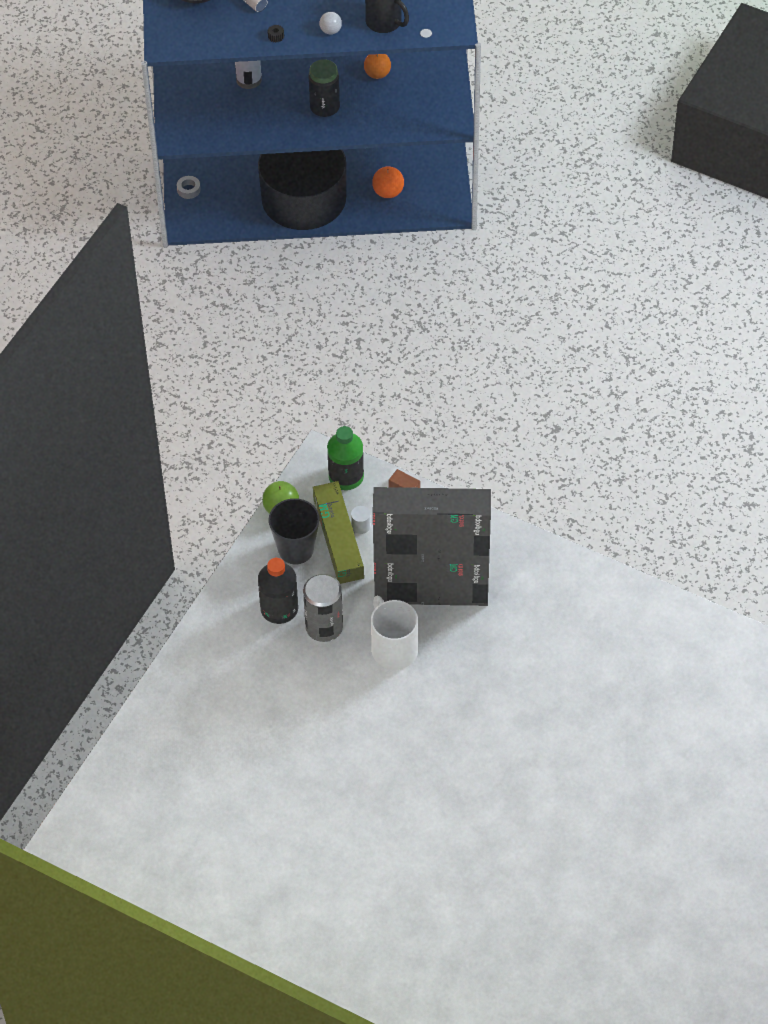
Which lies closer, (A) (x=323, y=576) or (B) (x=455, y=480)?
(A) (x=323, y=576)

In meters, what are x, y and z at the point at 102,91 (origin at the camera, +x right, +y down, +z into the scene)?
(-0.666, -0.995, 6.624)

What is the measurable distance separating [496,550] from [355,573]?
25.9 cm

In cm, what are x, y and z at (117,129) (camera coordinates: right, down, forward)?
(-62.4, -89.5, 655.4)

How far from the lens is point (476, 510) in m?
4.69

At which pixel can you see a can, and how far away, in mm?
(323, 607), 4779 mm

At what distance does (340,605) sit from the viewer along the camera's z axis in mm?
4811

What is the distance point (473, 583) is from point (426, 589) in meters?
0.08

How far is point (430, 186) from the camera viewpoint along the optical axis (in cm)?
642.6

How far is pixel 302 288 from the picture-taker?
6.27 metres

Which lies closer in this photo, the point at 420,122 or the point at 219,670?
the point at 219,670

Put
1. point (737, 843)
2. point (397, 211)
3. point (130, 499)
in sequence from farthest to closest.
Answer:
point (397, 211), point (130, 499), point (737, 843)

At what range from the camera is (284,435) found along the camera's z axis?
237.84 inches

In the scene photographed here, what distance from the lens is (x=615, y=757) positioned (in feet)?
15.54

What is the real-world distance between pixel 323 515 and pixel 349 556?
0.10m

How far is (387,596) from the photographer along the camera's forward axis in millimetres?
4896

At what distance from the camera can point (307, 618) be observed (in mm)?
4834

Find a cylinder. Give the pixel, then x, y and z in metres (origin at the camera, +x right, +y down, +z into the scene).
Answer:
[361, 519], at (-0.040, 0.013, 4.975)

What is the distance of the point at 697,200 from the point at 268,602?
79.08 inches
